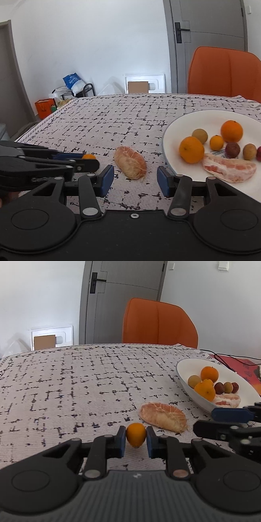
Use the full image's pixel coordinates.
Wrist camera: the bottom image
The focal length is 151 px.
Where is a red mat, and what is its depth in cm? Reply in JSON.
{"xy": [246, 374], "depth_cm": 47.0}
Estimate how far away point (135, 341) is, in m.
0.650
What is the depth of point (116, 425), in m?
0.192
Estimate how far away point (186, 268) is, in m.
1.008
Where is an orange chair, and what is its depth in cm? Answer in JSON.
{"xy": [158, 321], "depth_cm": 74.4}
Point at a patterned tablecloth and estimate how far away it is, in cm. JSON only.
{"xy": [77, 384], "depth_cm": 24.6}
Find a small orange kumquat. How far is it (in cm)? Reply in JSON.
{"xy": [136, 434], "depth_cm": 13.8}
